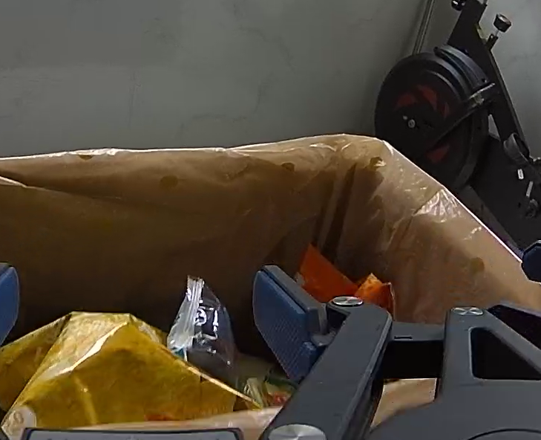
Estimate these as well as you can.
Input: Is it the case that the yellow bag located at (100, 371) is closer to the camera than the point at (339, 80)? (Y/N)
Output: Y
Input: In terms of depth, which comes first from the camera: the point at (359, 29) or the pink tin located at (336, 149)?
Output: not found
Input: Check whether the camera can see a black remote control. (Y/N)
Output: N
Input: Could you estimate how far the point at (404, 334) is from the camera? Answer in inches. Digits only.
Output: 4.1
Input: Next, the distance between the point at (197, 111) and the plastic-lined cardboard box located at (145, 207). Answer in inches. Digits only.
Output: 53.7
